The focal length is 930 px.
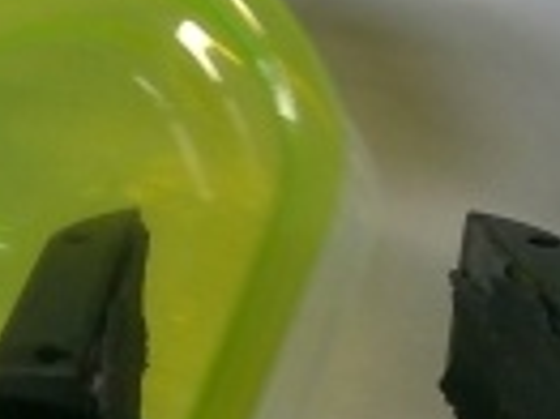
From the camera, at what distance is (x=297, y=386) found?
17.2 centimetres

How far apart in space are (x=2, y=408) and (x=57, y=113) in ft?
0.259

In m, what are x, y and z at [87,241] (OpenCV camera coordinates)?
(-0.020, 0.003, 0.094)

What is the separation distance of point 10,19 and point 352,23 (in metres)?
0.073

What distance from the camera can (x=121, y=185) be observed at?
125 millimetres

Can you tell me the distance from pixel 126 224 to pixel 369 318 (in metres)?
0.081

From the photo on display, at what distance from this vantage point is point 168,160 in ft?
0.424

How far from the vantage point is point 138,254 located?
0.314ft

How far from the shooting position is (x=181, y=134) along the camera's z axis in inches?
5.19

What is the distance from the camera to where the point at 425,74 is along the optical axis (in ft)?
0.595

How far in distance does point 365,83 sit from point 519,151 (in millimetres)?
34

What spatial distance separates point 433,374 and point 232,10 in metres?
0.079

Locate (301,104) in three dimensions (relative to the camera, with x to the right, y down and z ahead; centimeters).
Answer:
(0.2, -1.2, 10.9)

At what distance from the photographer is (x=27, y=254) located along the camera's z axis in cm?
12.6

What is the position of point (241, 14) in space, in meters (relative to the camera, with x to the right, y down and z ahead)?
(-0.005, -0.023, 0.111)

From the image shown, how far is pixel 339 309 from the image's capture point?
17.3 cm

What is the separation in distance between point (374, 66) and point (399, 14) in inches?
0.46

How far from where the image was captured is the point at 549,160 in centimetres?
16.7
